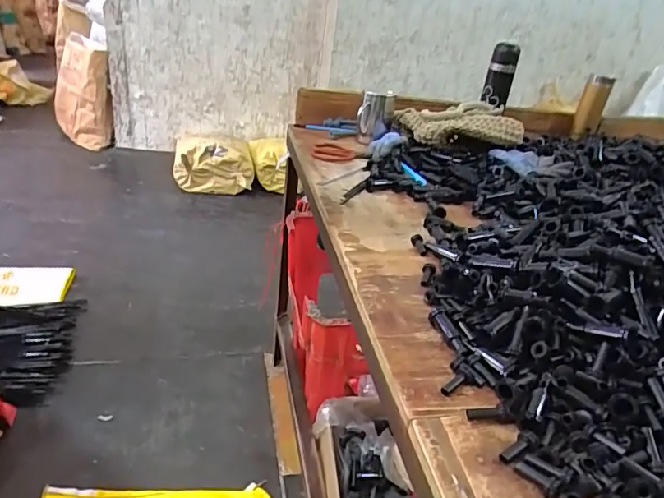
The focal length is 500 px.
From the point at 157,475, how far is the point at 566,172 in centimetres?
114.8

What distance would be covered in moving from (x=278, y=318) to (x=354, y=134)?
551 mm

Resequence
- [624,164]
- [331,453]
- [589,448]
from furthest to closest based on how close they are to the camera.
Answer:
[331,453] > [624,164] > [589,448]

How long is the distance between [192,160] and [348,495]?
1749mm

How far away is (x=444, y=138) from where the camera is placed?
102.8cm

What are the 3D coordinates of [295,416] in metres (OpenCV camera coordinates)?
(-0.089, 0.405, 1.212)

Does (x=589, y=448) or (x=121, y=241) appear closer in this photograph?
(x=589, y=448)

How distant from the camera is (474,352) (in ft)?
1.749

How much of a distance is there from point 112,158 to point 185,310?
4.448ft

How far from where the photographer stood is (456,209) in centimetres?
88.1

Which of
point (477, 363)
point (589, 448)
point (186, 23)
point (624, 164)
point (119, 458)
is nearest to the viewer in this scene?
point (589, 448)

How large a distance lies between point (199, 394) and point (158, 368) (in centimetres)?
14.8

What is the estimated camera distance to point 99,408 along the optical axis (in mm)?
1297

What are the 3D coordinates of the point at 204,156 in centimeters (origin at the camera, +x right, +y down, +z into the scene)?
(-58.9, -42.6, 230.5)

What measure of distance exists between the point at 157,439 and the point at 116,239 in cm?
96.5

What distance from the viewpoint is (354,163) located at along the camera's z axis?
1.007m

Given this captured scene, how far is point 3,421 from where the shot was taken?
1220mm

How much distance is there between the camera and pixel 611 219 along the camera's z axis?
698mm

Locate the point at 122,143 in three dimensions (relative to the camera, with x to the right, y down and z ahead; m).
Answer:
(-1.093, -0.550, 2.605)

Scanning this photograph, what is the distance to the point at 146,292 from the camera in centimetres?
163.4

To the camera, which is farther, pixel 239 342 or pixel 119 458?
pixel 239 342

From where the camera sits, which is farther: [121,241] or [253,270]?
[121,241]

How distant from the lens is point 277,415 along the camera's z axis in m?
1.369
